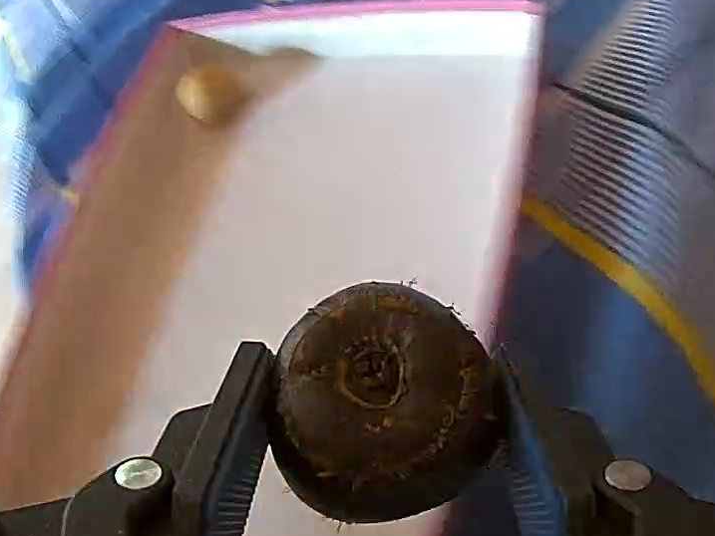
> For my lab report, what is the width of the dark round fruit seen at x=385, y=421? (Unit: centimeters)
3.9
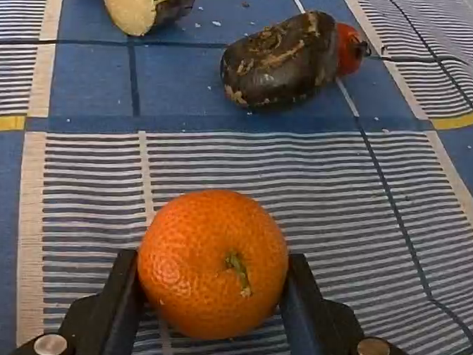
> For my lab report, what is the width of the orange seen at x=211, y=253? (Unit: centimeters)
3.7
